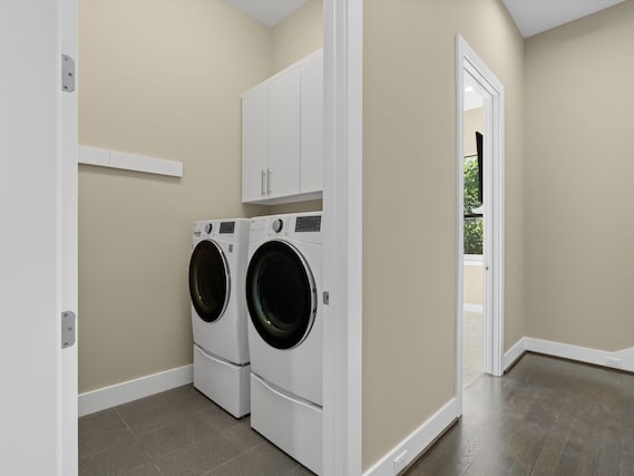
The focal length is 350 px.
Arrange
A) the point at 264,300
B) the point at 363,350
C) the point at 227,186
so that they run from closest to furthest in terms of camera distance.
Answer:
1. the point at 363,350
2. the point at 264,300
3. the point at 227,186

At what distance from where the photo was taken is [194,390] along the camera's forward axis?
244 centimetres

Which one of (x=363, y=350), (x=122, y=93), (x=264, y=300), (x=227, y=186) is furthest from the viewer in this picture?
(x=227, y=186)

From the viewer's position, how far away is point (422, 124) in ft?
5.77

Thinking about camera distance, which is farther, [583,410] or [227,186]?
[227,186]

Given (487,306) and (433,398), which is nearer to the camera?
(433,398)

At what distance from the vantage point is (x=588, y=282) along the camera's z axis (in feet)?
9.40

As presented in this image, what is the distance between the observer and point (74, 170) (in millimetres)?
729

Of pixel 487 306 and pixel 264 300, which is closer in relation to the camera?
pixel 264 300

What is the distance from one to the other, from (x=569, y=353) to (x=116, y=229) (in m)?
3.72

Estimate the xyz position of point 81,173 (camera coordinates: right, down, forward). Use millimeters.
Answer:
(-1410, -388, 2134)

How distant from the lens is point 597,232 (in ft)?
9.21

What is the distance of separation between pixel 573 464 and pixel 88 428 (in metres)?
2.51

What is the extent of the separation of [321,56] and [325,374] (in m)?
1.92

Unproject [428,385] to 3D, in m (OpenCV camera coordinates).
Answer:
(0.58, 0.77, 1.78)

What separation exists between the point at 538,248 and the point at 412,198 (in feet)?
7.14

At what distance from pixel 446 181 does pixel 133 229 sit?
2023mm

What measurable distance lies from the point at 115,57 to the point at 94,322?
1686mm

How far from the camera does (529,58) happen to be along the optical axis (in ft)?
10.4

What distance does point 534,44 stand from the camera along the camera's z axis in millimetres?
3159

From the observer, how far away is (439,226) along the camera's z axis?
189 cm

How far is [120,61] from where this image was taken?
229 centimetres

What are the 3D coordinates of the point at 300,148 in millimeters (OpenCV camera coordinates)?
(-111, -611, 2375)
